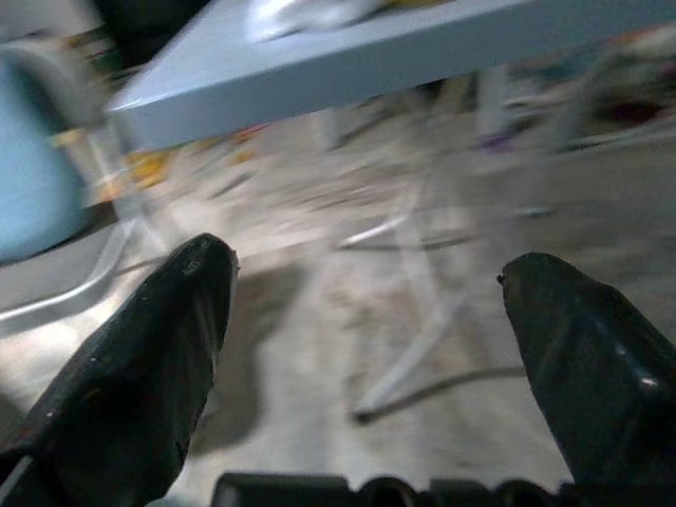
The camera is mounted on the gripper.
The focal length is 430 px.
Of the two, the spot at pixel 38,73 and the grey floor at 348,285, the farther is the grey floor at 348,285.
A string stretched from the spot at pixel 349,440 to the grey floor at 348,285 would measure 396 mm.
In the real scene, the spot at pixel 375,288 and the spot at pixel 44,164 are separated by 756 mm, point to point.
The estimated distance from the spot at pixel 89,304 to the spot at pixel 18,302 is 122 mm.
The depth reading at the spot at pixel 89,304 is 714 mm.
